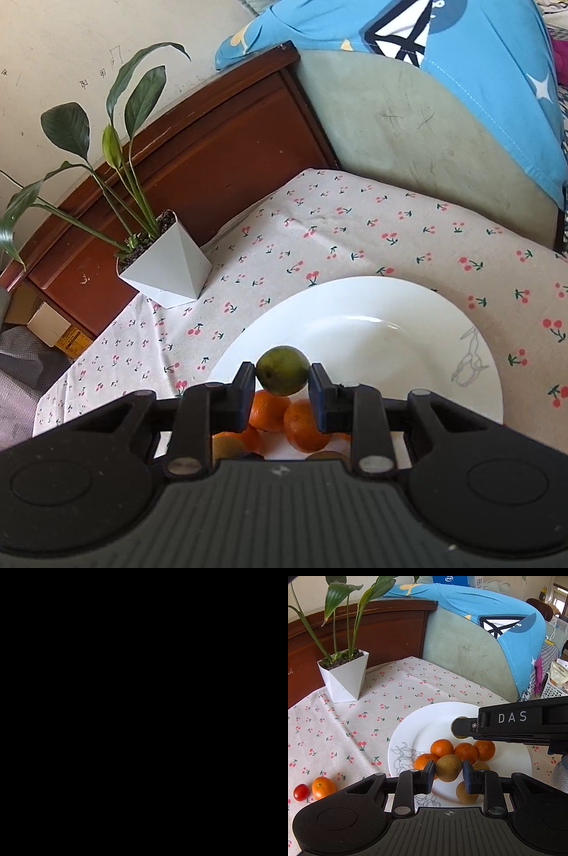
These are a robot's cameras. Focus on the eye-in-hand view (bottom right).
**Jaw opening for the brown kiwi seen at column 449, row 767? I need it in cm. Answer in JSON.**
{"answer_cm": 2.4}

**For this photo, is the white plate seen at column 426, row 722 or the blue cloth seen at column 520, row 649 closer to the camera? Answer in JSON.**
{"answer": "white plate"}

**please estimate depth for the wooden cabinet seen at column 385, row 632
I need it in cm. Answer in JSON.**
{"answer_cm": 31.9}

